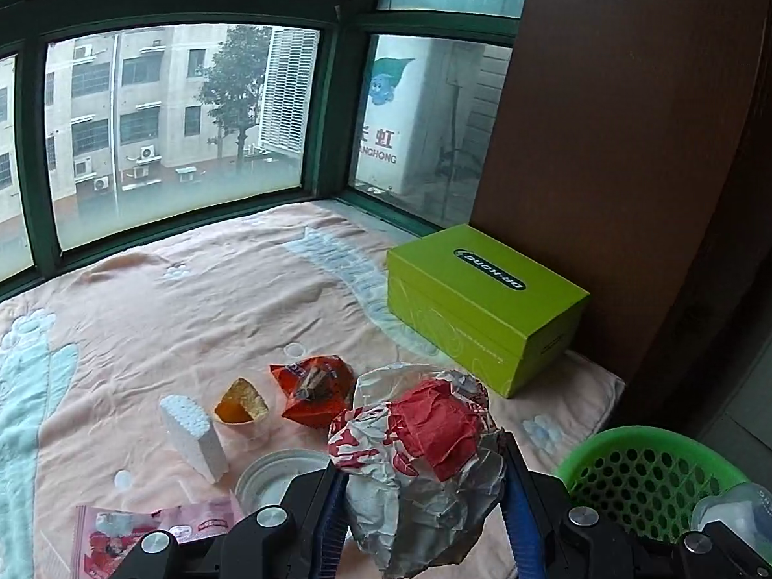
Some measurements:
Operator: Which way should the camera pan to bring the pink packet @ (105, 535) to the middle of the frame: left or right?
Robot: left
Operator: Of the paper wrapper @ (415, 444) or the pink packet @ (105, 535), which would a right-moving sweep hit last?
Robot: the paper wrapper
Operator: Would `dist(the pink packet @ (105, 535)) < dist(the paper wrapper)` evaluate to true, with dist measured from the camera?
Robot: no
Operator: If someone said the pink packet @ (105, 535) is farther from the camera than the paper wrapper, would they be wrong or right?
Robot: right
